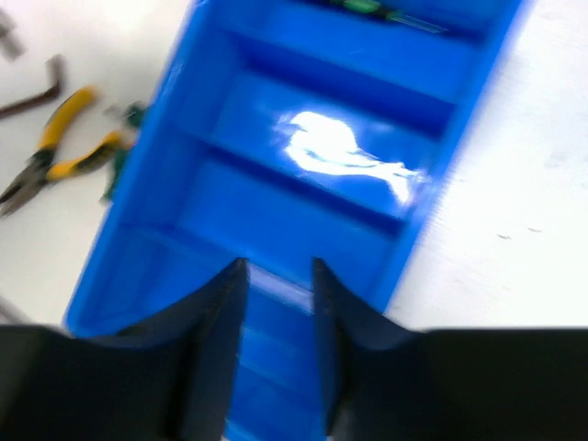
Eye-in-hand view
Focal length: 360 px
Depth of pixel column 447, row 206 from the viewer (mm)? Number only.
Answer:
285
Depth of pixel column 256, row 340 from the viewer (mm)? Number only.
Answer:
311
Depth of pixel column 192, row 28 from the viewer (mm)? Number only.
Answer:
247
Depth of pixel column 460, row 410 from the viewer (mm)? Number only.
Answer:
29
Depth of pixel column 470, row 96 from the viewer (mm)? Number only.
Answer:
206
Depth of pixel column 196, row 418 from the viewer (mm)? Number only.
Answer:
73
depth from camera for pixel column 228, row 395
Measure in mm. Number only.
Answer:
105
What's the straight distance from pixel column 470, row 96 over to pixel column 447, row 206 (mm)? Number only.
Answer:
101
